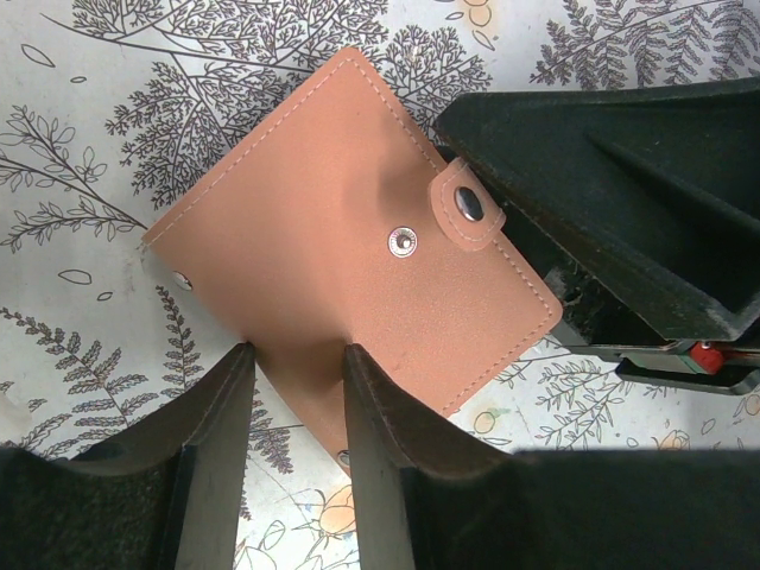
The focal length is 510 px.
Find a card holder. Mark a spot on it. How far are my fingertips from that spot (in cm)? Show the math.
Where the fingertips would meet: pixel (300, 354), depth ≈ 14.9 cm
Card holder: pixel (335, 244), depth ≈ 14.4 cm
Forward = object depth - fingertip depth = 14.4 - 14.9 = -0.5 cm
Right of the fingertips ≈ 1.0 cm
Down from the fingertips ≈ -3.2 cm
Straight-line distance = √(forward² + right² + down²) = √((-0.5)² + 1.0² + (-3.2)²) = 3.4 cm
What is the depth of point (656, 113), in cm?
12.3
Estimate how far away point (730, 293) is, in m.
0.11
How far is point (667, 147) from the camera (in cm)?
12.2
